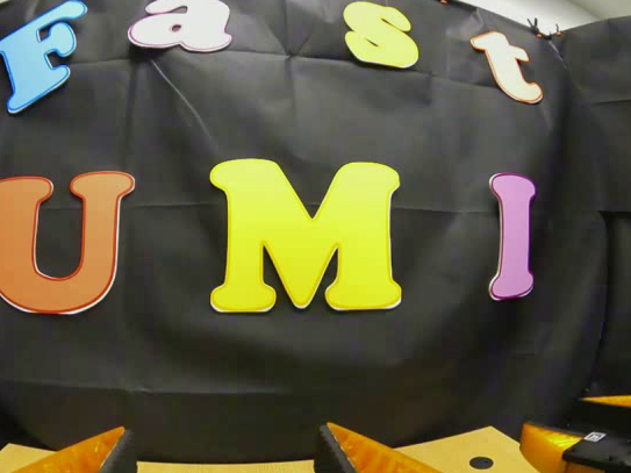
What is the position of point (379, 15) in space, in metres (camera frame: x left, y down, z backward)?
(-0.202, -0.646, -0.790)

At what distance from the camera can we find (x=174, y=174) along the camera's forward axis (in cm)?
61.1

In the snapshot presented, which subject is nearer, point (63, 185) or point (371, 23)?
point (63, 185)

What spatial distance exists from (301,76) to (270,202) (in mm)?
322

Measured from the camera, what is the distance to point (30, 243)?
518mm

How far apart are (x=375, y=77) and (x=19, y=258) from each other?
32.92 inches

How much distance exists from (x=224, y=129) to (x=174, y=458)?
0.704 metres

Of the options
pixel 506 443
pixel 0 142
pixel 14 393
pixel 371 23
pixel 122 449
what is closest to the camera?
pixel 122 449

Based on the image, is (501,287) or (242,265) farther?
(501,287)

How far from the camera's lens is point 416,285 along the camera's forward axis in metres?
0.666

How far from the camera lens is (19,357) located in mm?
474

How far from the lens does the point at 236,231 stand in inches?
24.40

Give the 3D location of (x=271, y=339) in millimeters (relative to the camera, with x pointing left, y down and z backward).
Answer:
(71, 197, -599)

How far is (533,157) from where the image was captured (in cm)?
77.3

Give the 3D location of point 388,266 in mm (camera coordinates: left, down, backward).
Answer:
(-135, 59, -668)

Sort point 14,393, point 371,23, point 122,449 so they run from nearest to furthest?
point 122,449 → point 14,393 → point 371,23

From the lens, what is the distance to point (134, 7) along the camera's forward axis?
633mm

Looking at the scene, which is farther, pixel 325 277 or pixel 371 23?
pixel 371 23

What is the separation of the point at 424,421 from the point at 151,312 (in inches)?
23.50

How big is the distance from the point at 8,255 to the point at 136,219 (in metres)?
0.264

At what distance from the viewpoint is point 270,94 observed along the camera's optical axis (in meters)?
0.680

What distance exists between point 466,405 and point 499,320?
21.7 centimetres

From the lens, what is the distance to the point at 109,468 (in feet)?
0.283
